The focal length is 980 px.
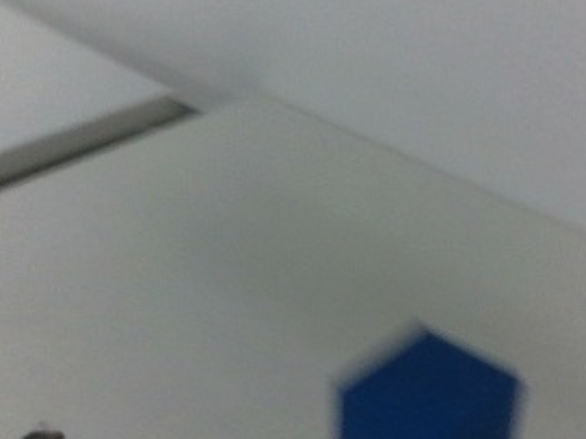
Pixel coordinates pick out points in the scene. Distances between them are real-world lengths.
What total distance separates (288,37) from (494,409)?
0.57 metres

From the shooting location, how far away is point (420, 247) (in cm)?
67.1

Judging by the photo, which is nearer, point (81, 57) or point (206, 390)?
point (206, 390)

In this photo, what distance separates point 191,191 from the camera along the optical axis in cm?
73.4

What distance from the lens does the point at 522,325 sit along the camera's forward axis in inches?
23.74

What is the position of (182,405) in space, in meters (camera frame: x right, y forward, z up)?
(-0.062, 0.551, -0.105)

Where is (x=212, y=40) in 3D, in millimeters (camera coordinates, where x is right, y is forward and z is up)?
(-76, 946, 172)

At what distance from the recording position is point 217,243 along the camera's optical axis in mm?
679

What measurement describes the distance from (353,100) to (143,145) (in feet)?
0.59

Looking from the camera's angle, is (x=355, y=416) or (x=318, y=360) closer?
(x=355, y=416)

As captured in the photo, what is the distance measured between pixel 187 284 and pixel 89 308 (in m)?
0.06

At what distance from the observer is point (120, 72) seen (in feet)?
2.91

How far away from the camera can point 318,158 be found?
770 mm

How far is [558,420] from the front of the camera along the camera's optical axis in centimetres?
53.5

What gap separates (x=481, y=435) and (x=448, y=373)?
0.03 meters

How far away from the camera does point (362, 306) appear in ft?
2.03

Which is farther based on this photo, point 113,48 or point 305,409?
point 113,48
